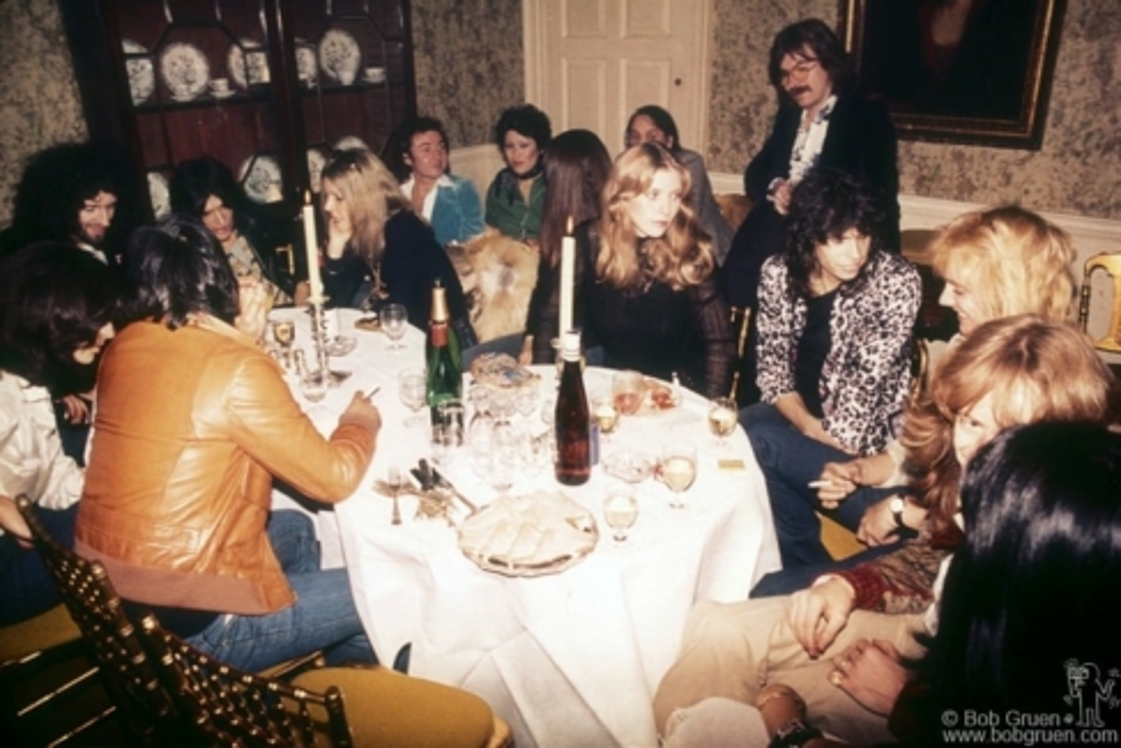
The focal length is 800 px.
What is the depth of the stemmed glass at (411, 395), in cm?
224.0
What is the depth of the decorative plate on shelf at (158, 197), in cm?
452.7
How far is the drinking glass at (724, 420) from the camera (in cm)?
206.1
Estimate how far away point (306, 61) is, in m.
4.939
